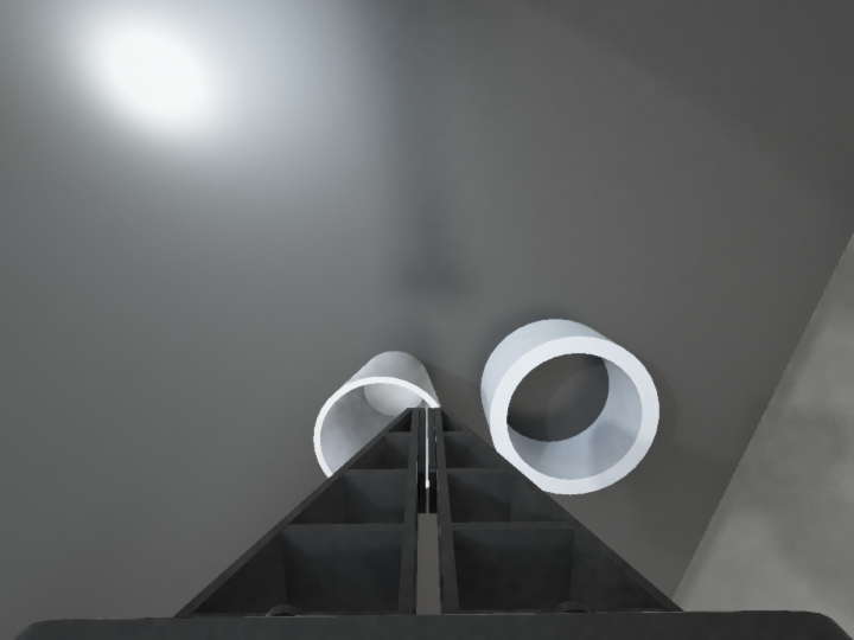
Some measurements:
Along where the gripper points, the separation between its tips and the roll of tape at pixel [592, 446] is 13.4 cm.
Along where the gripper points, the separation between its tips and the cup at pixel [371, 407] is 15.2 cm.
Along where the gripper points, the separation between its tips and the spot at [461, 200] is 16.1 cm.
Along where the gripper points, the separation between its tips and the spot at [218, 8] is 16.7 cm.
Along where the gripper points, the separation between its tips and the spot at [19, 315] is 16.2 cm.
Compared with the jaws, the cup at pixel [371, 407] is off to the left.
